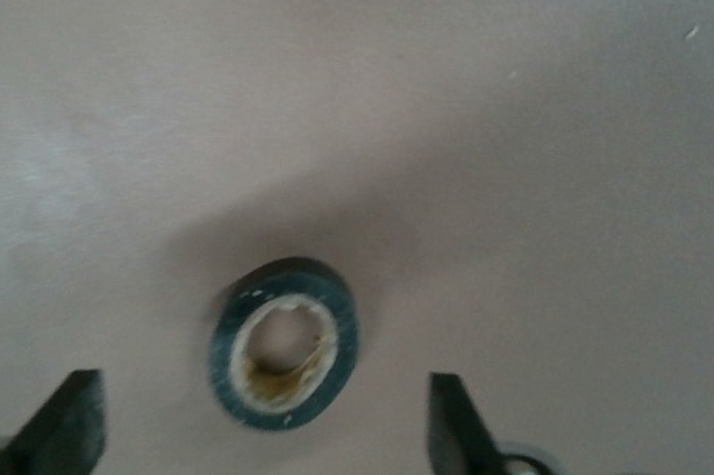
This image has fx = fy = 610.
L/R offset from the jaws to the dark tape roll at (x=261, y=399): 0.004 m to the left.
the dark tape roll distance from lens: 0.202 m.
